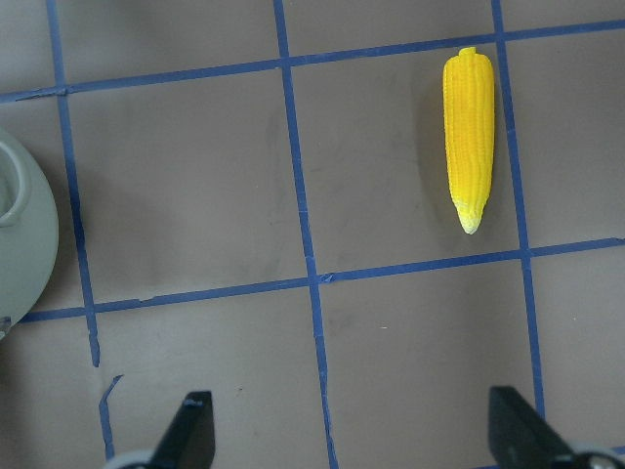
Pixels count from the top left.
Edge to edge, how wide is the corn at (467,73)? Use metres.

Approximately 0.046 m.

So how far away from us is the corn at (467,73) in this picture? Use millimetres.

Roughly 448 mm.

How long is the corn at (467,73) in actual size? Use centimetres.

Best guess, 18.7 cm.

